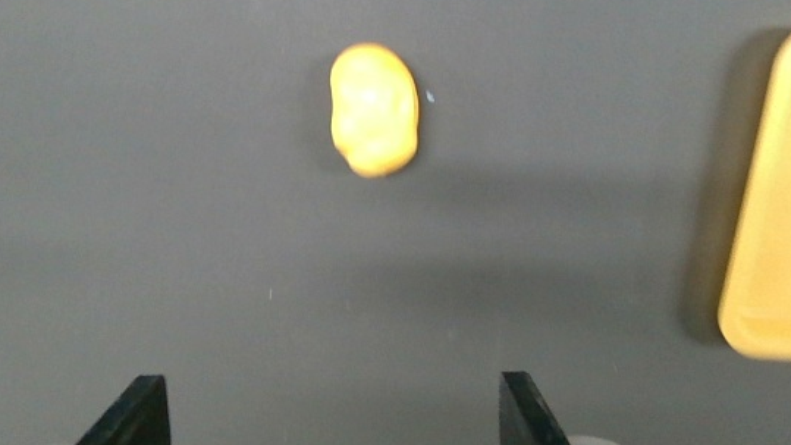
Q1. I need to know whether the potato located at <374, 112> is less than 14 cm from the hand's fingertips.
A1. no

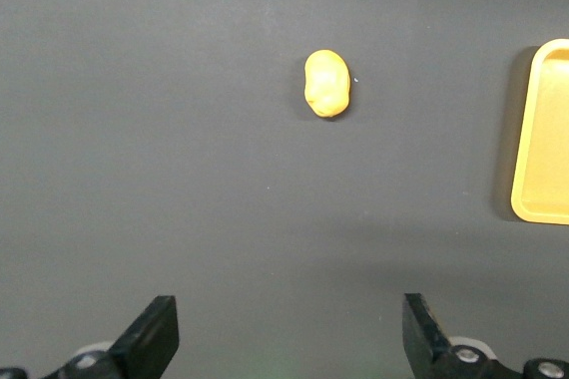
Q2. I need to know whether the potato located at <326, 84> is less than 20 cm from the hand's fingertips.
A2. no

